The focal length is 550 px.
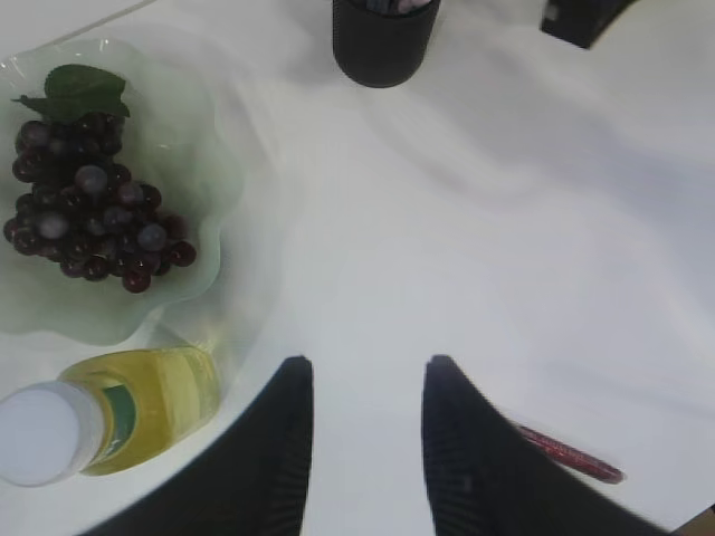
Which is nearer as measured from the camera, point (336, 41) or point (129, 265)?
point (129, 265)

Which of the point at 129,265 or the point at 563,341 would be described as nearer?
the point at 129,265

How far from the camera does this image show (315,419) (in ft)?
1.378

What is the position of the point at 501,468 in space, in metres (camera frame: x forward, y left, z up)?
(0.077, -0.020, -0.030)

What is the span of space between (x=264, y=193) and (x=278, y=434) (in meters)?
0.377

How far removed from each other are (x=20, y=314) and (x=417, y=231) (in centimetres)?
29.3

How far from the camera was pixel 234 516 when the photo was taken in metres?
0.065

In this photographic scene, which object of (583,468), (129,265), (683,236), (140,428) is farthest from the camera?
(683,236)

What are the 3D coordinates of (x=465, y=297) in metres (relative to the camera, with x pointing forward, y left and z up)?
(0.441, -0.086, -0.038)

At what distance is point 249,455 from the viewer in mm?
80

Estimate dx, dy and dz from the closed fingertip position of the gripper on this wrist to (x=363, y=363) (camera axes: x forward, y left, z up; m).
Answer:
(0.308, -0.002, -0.057)

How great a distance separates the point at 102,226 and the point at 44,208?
0.127 ft

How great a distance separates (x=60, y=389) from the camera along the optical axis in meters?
0.226

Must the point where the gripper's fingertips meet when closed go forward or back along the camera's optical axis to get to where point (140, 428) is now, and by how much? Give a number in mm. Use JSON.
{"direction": "forward", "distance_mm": 155}

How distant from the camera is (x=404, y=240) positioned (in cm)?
44.7

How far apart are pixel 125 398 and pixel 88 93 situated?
9.61 inches

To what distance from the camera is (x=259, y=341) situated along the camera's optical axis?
42.8 cm

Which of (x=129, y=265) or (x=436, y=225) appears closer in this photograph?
(x=129, y=265)

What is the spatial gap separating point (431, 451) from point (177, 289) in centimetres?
31.5

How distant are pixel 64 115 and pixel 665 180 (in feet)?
1.539

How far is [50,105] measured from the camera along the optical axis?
386 millimetres

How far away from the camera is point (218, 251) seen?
387 mm

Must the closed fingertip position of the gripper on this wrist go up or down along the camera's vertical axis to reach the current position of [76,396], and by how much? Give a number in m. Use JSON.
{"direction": "down", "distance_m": 0.029}

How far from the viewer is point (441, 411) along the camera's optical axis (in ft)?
0.318

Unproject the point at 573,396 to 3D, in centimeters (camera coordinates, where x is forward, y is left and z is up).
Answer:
(43.1, -16.8, -11.5)

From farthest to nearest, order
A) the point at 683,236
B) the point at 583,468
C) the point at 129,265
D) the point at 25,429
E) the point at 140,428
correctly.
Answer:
the point at 683,236 > the point at 583,468 > the point at 129,265 > the point at 140,428 > the point at 25,429

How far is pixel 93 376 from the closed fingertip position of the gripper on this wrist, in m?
0.201
